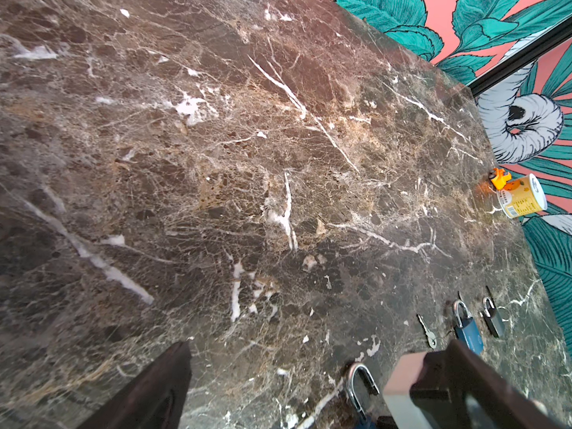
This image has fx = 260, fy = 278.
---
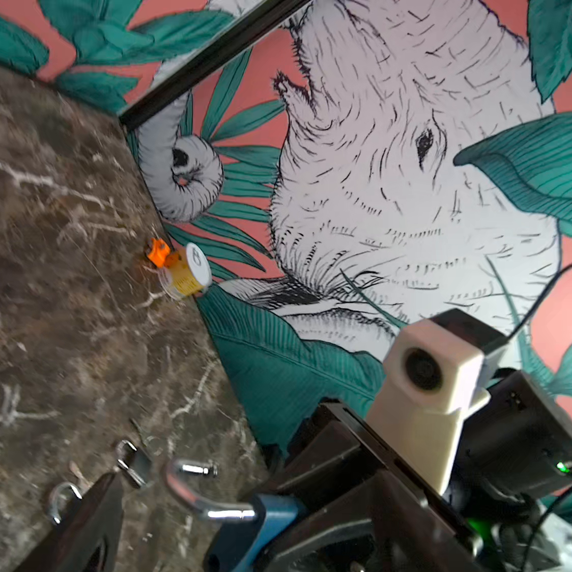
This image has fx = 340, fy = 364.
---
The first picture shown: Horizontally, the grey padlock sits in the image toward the right.
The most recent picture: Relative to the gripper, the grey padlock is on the left.
